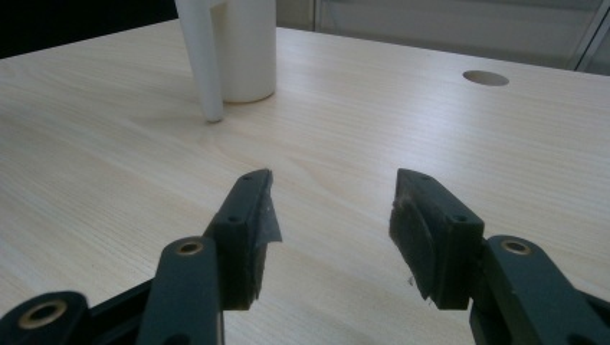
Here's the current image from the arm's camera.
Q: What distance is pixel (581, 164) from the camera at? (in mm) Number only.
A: 224
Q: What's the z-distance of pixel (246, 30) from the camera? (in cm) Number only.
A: 25.8
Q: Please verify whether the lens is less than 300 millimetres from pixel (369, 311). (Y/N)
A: Y.
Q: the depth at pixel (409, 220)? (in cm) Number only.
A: 9.0
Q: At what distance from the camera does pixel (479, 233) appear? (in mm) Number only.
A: 70
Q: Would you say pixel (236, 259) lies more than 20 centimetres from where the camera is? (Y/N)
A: N.
